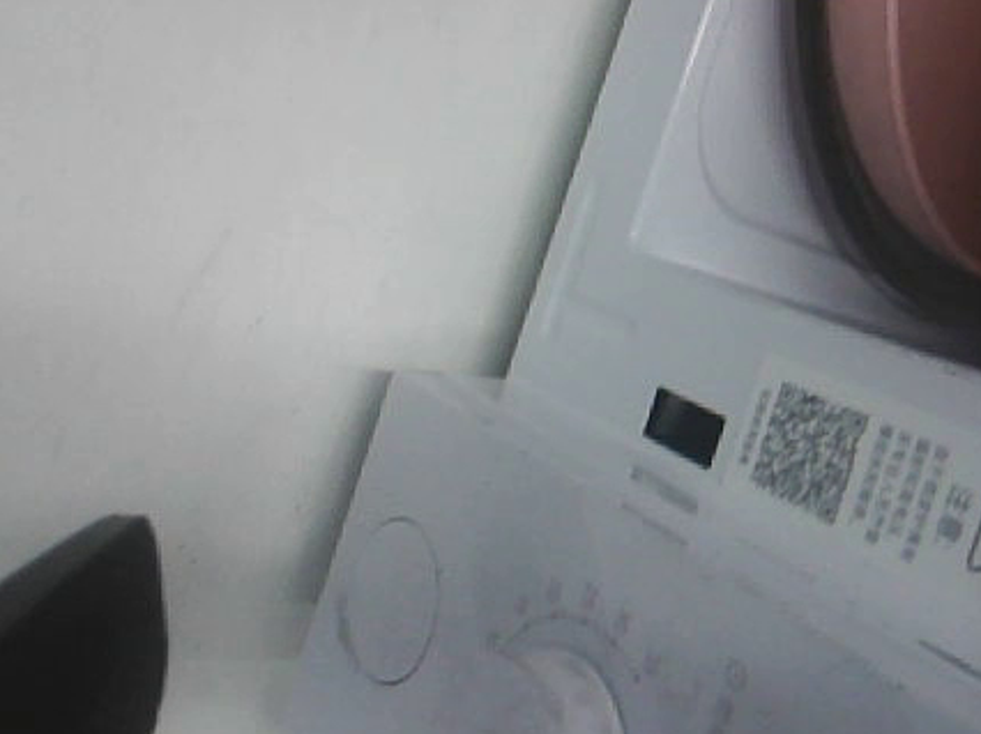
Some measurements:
(1) What is the depth of the plate at 933,93 relative to the QR code at 807,447, as seen from the camera: closer or farther?
Solution: farther
(2) Horizontally, does moving the gripper right lead away from the plate at 933,93?
Solution: No.
(3) Would a rightward motion of the gripper carry it toward the QR code at 807,447?
Solution: Yes.
(4) Image-space vertical direction needed to move the plate at 933,93 onto the QR code at 807,447: up or down?
Solution: down
